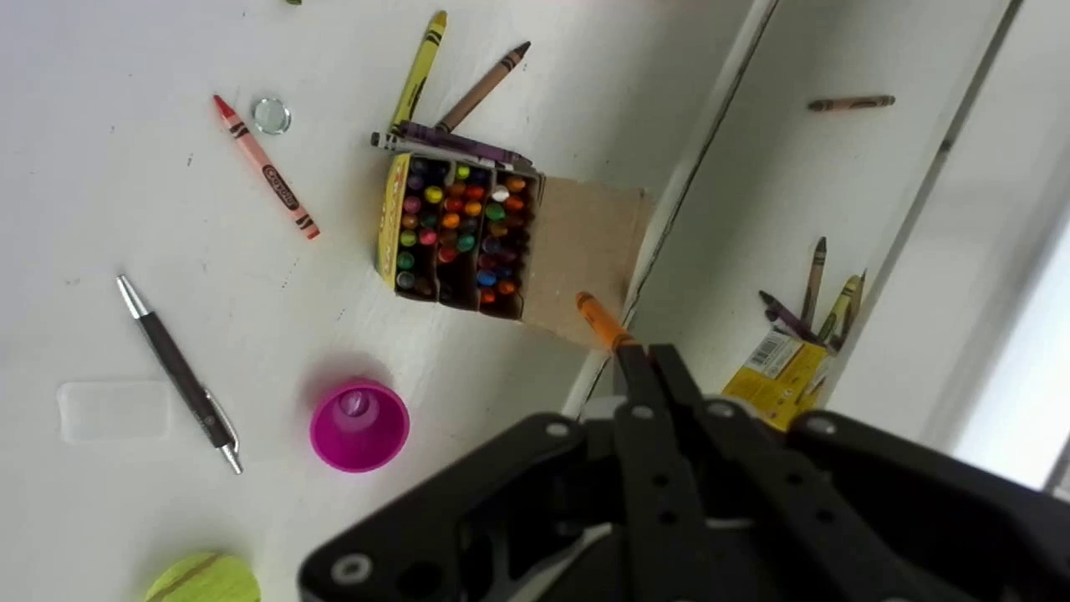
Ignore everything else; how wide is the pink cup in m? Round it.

0.06 meters.

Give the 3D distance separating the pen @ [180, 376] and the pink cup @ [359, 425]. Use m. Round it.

0.11 meters.

